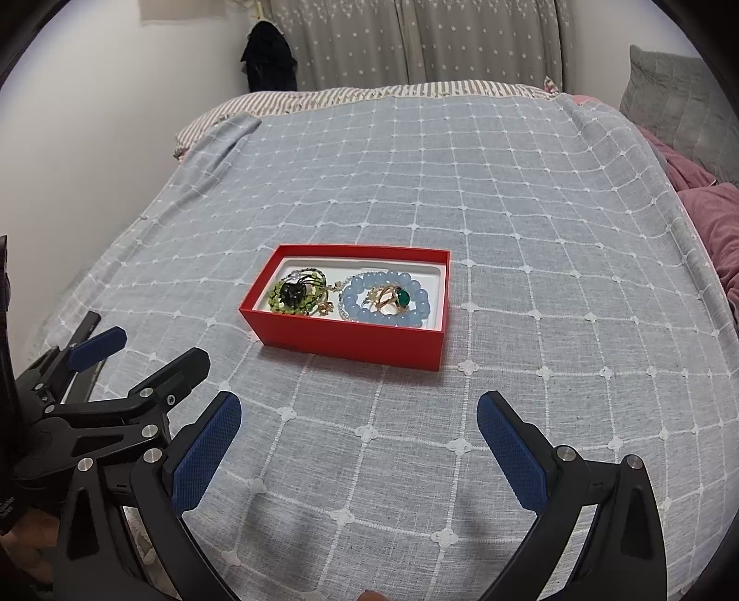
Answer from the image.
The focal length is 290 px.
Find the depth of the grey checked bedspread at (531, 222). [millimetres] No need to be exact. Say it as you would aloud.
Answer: three hundred fifty-eight millimetres
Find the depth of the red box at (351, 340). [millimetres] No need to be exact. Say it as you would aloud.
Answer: two hundred thirty millimetres
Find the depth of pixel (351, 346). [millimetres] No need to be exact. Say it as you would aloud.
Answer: two hundred thirty-seven millimetres
